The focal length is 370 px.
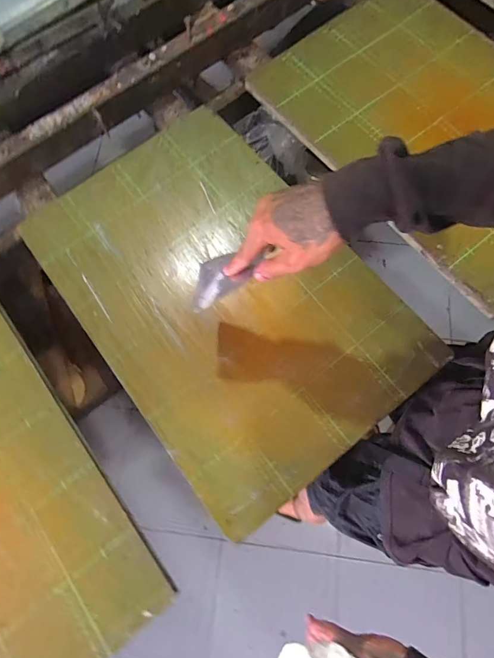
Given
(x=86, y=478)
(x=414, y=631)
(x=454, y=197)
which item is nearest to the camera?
(x=454, y=197)

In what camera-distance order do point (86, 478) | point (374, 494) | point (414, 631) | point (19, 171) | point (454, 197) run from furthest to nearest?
1. point (414, 631)
2. point (19, 171)
3. point (374, 494)
4. point (86, 478)
5. point (454, 197)

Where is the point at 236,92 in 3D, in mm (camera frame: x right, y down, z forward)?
(-21, -466, 730)

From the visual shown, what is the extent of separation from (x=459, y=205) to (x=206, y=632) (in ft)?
4.620

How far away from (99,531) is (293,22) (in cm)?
99.0

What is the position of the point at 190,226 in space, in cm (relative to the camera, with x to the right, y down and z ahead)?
(-9.1, -16.5, 59.8)

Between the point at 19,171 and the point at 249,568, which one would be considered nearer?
the point at 19,171

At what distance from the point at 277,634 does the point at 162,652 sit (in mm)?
361

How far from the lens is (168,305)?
0.567m

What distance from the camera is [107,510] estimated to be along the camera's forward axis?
490mm

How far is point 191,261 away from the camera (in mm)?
580

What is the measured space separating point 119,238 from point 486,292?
568 millimetres

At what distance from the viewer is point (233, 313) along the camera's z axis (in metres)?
0.563

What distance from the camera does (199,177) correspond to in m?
0.628

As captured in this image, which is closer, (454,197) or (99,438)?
(454,197)

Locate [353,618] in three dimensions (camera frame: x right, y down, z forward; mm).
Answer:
(335, 913, 1190)

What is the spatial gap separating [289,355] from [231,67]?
629 mm

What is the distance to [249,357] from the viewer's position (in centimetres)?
54.5

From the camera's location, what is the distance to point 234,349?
0.548 metres

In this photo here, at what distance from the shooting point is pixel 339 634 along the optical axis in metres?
0.454

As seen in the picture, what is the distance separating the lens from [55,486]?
500 mm

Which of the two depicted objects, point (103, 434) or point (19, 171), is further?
point (103, 434)

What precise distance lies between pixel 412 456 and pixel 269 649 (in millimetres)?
1078
